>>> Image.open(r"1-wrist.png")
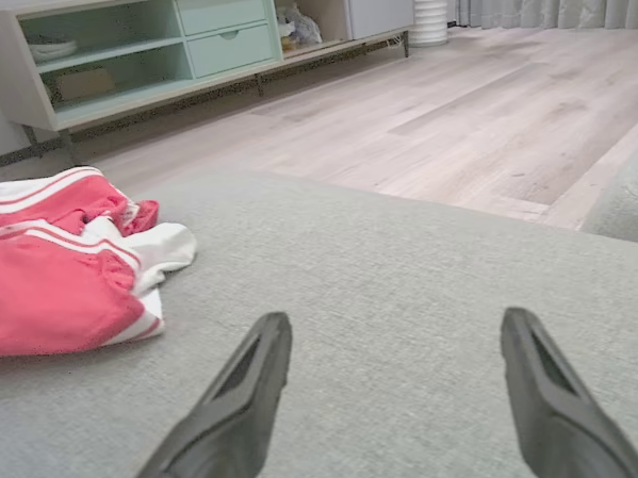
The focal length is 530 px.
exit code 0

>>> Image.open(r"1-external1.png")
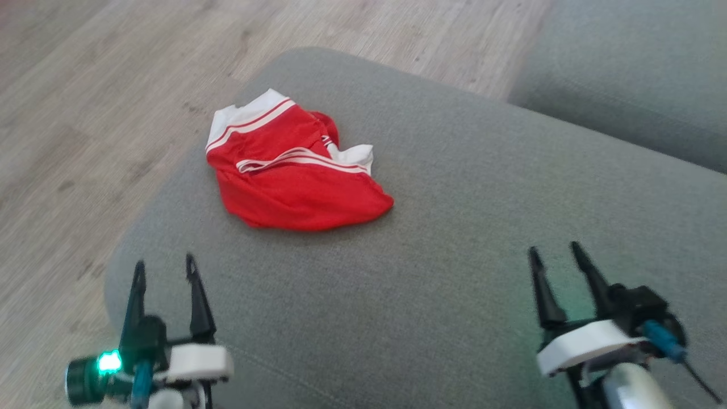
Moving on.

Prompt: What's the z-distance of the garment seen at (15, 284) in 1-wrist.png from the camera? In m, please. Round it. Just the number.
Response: 0.3

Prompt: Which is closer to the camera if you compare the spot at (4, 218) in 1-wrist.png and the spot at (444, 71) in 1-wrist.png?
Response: spot at (4, 218) in 1-wrist.png

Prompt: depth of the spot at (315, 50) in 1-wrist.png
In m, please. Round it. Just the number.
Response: 2.6

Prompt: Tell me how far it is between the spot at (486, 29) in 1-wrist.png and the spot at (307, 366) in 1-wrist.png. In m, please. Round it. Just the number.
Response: 4.0

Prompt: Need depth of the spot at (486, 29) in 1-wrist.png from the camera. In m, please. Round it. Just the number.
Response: 3.7

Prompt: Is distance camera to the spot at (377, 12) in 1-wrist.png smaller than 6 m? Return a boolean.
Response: True

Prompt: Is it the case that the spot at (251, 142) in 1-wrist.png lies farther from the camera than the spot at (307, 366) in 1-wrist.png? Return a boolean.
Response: True

